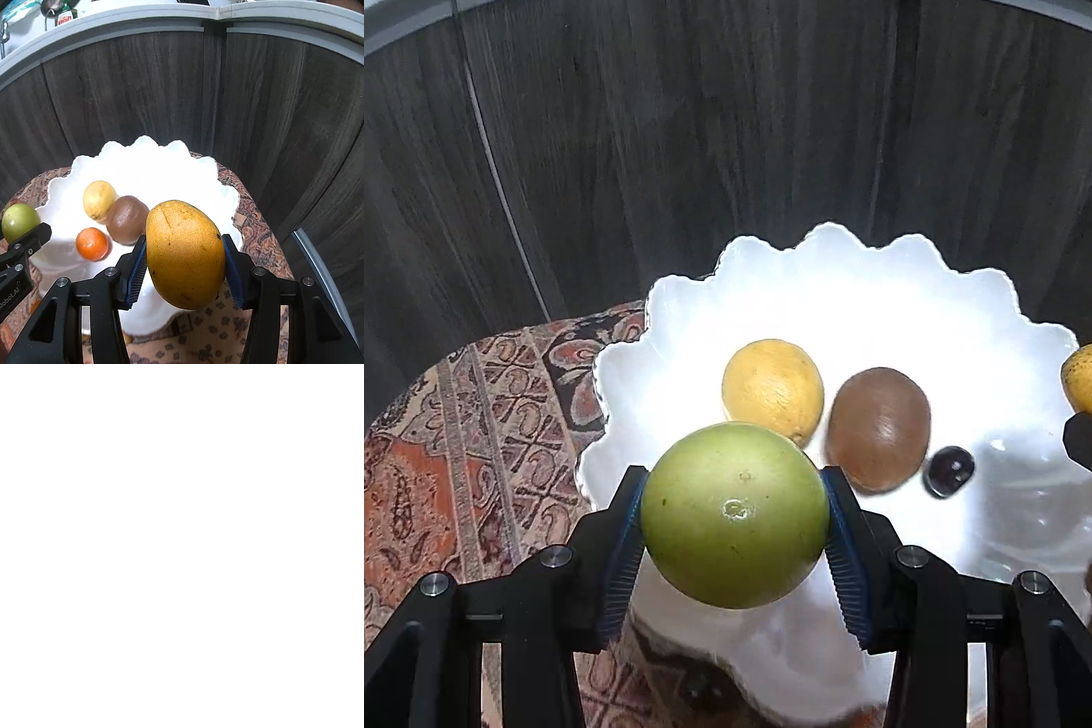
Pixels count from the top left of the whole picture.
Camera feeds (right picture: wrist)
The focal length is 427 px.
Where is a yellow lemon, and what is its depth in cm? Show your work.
Pixel: (772, 390)
Opposite edges: (724, 369), (824, 405)
Size in pixels = √((824 − 724)² + (405 − 369)²) = 106 px
Real size ≈ 5.4 cm
Distance from the camera = focal length × real size ÷ size in pixels = 427 × 5.4 ÷ 106 = 21.8 cm
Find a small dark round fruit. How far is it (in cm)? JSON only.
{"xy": [946, 470], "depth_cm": 20.0}
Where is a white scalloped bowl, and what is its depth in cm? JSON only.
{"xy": [1001, 312], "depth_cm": 24.1}
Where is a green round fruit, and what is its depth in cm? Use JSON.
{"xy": [734, 514], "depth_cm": 8.6}
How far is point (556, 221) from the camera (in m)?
0.359
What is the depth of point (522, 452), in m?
0.246
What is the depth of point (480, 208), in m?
0.311
